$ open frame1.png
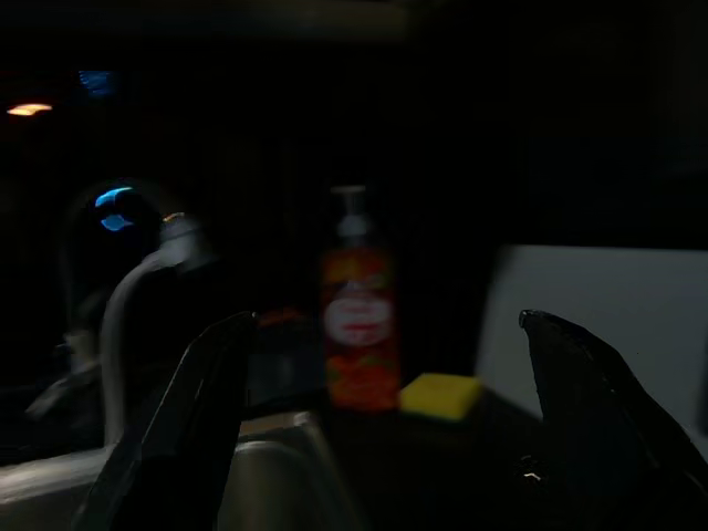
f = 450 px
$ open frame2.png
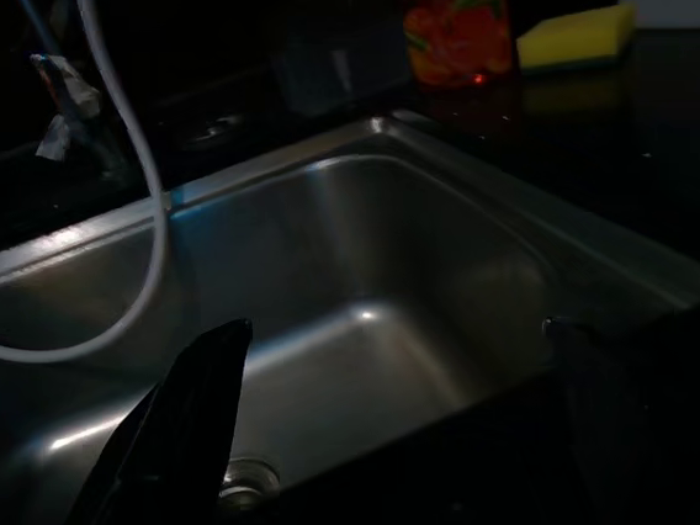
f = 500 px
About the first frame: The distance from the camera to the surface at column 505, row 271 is 545 mm.
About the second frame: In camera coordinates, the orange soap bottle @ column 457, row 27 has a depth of 391 mm.
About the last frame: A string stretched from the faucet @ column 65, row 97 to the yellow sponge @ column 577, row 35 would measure 407 mm.
